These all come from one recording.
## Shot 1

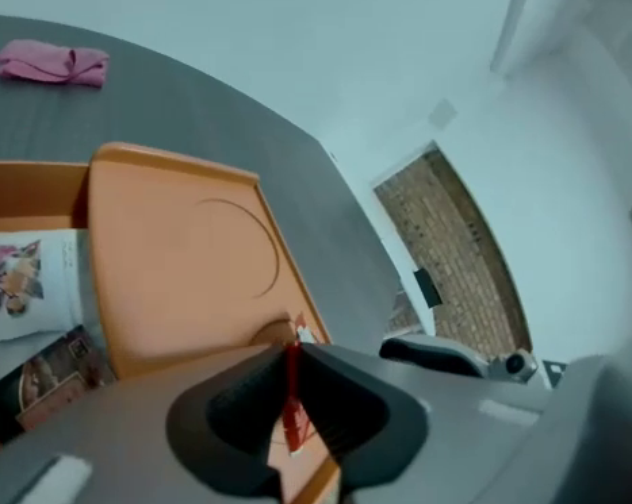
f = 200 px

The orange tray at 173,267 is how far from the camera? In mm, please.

About 93 mm from the camera.

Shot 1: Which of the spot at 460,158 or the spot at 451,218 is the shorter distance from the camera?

The spot at 460,158 is closest.

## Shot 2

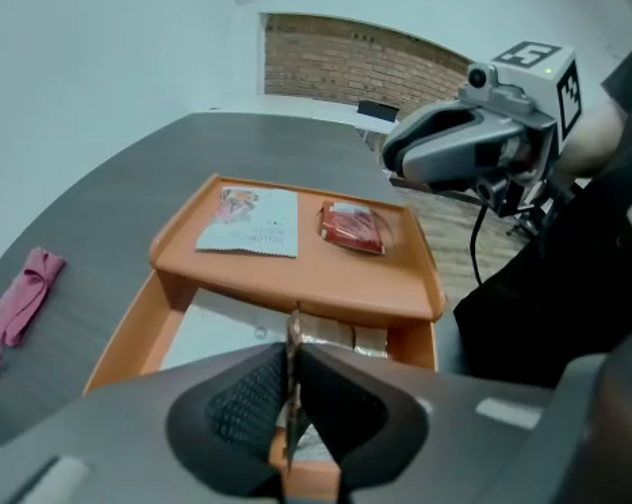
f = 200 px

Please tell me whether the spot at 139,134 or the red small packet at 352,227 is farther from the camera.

The spot at 139,134 is further.

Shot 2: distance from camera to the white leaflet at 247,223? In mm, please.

Approximately 172 mm.

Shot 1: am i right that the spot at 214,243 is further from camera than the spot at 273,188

no

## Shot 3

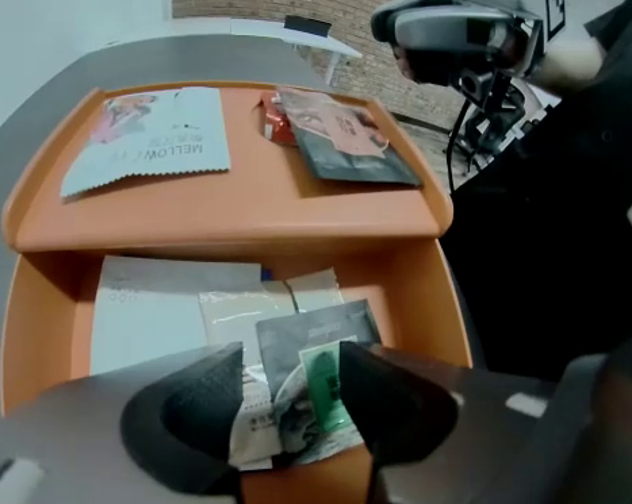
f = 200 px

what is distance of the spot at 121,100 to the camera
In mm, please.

Looks like 72 mm.

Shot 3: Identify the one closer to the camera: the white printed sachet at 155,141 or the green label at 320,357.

the white printed sachet

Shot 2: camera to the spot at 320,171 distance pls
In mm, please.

Roughly 445 mm from the viewpoint.

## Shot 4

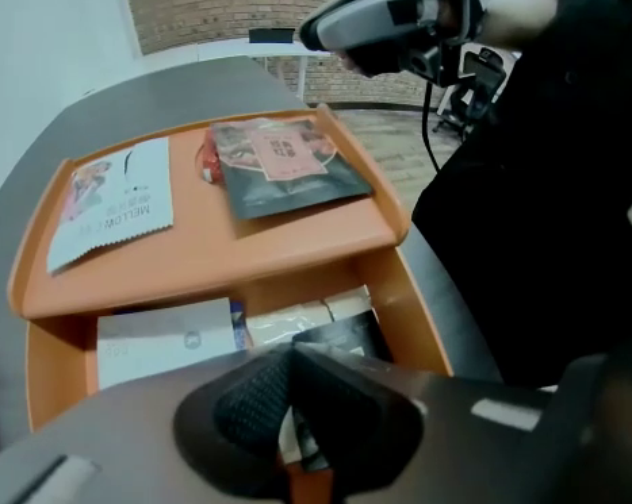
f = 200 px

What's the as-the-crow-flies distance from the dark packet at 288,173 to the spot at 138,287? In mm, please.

~95 mm

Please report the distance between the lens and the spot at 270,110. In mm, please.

The spot at 270,110 sits about 307 mm away.

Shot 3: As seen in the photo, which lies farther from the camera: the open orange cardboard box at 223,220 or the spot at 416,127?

I think the spot at 416,127.

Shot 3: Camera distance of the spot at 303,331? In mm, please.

About 116 mm from the camera.

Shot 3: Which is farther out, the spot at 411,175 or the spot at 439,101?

The spot at 439,101 is further away.

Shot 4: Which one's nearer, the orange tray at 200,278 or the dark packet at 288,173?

The orange tray is closest.

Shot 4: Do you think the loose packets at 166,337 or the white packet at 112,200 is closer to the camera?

The white packet, by the look of it.

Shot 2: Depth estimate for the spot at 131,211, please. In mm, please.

266 mm or so.

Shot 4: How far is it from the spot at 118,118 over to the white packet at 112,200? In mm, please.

Best guess: 443 mm.

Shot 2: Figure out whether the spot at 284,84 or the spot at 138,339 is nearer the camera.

Looks like the spot at 138,339.

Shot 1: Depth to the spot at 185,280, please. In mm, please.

It's about 95 mm away.

